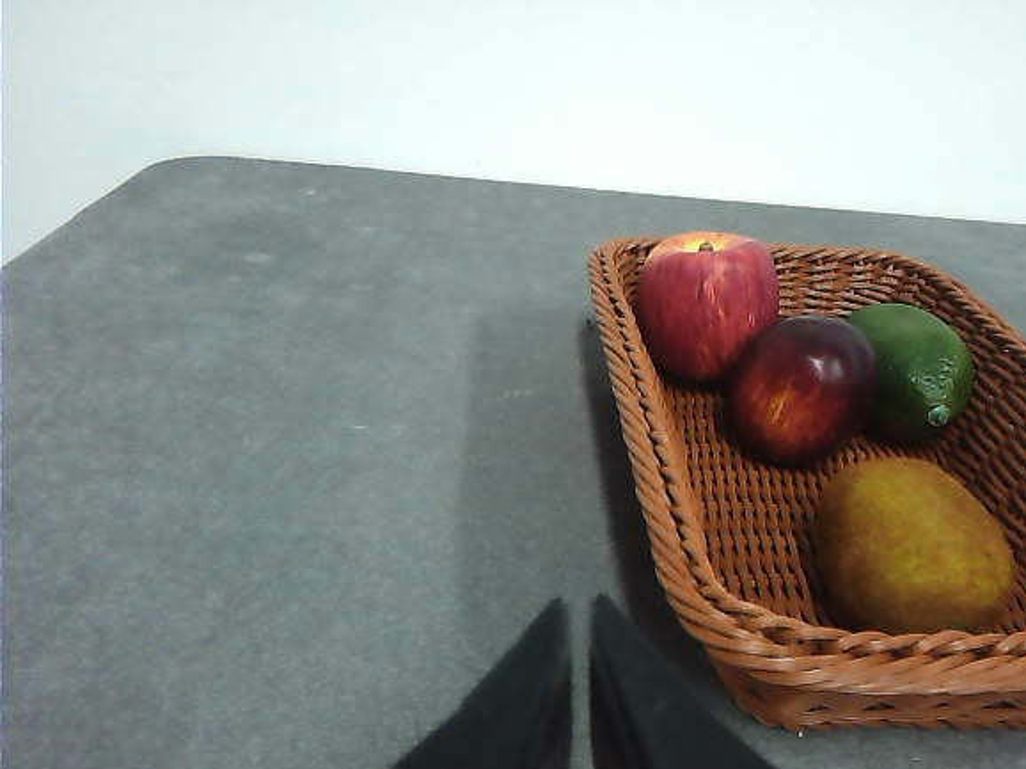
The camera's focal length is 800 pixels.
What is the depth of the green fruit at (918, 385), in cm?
38.2
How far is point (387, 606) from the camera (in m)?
0.274
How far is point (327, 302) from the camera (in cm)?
46.6
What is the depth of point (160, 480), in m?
0.318
